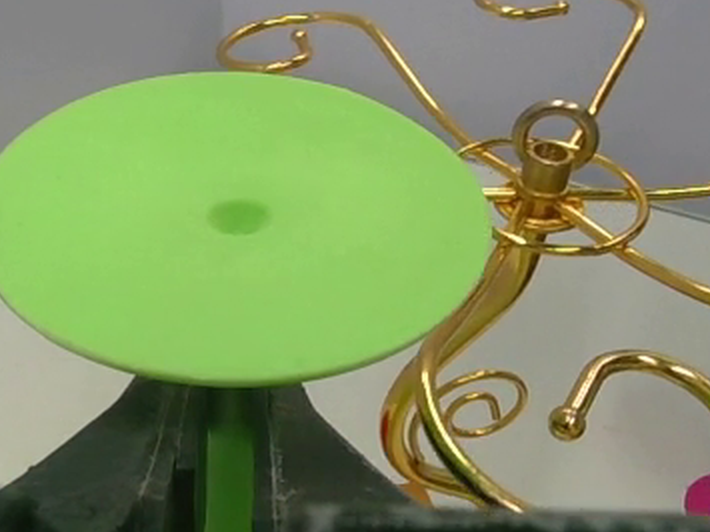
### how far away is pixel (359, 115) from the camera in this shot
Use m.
Somewhere near 0.141 m.

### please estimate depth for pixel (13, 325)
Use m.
Looks like 0.599 m.

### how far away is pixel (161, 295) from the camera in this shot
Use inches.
Depth: 4.1 in.

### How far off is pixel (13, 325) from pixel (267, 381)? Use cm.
Estimated: 56.8 cm.

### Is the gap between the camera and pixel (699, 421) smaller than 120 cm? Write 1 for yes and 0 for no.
1

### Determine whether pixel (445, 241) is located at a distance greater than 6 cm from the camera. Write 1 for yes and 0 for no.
1

